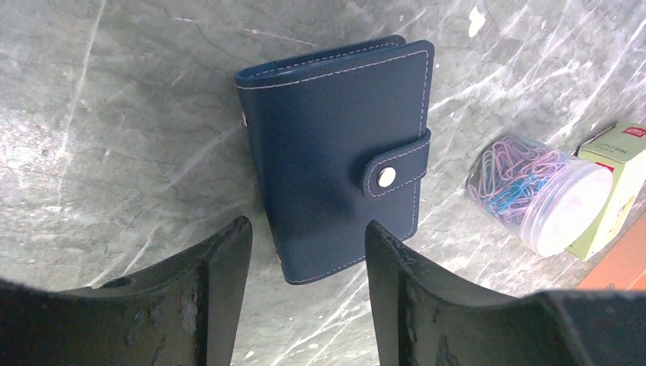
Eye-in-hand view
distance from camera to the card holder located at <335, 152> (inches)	5.1
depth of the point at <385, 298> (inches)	4.0
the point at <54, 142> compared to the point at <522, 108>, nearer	point at <54, 142>
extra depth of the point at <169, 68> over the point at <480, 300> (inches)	1.9
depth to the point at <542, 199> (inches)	7.0
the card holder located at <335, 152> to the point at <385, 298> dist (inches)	2.3
